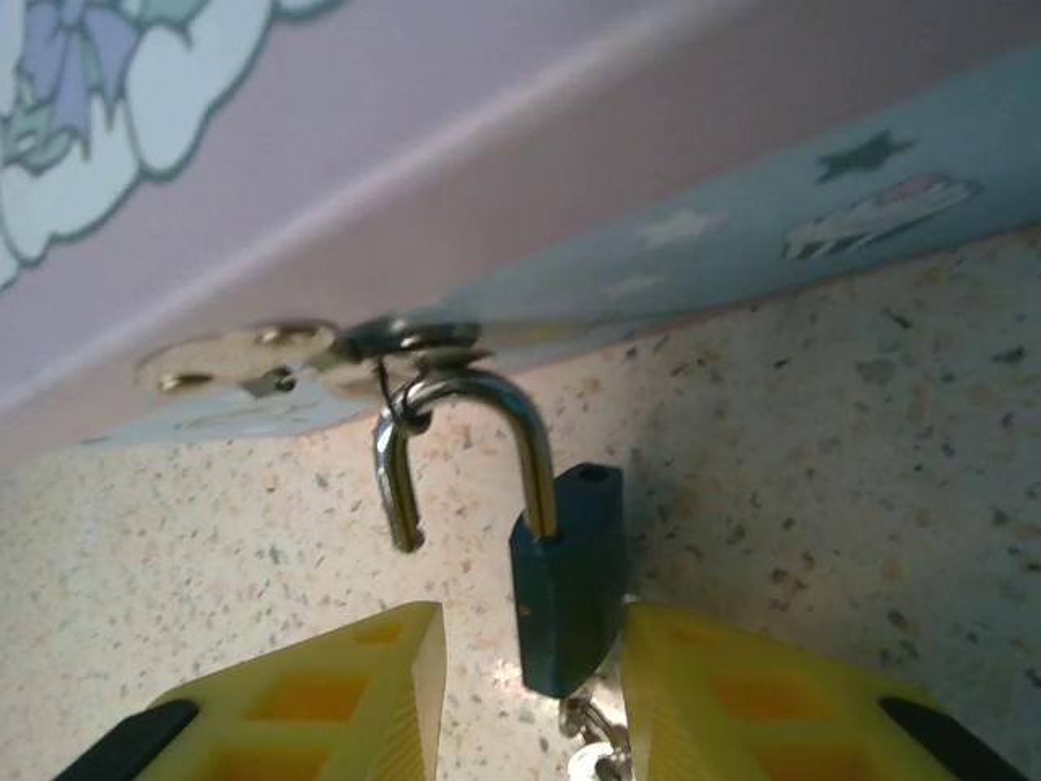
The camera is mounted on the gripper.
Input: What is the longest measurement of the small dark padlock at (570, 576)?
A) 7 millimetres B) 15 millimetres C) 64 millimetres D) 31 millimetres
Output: D)
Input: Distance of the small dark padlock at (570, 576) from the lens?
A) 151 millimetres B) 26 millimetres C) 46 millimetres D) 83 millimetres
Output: D)
